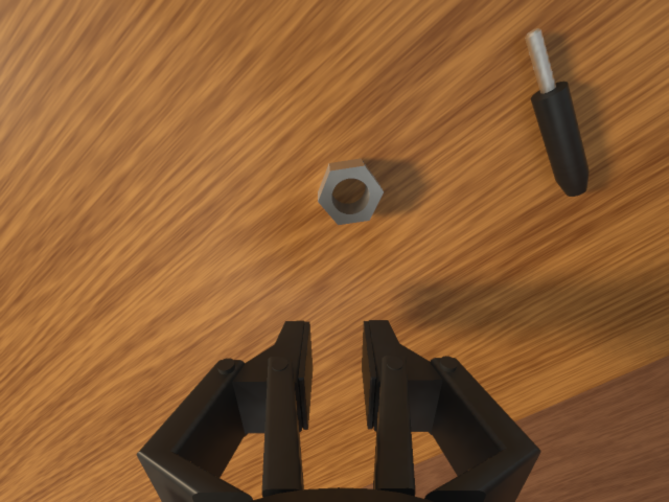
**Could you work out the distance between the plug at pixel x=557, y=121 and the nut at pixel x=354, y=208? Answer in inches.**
3 inches

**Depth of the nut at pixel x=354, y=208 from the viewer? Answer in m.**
0.11 meters

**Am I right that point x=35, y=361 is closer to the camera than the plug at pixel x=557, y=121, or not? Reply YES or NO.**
NO

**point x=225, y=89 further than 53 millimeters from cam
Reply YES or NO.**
YES

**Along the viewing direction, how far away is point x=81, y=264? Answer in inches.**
5 inches

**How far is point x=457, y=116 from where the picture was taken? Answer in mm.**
101 millimeters

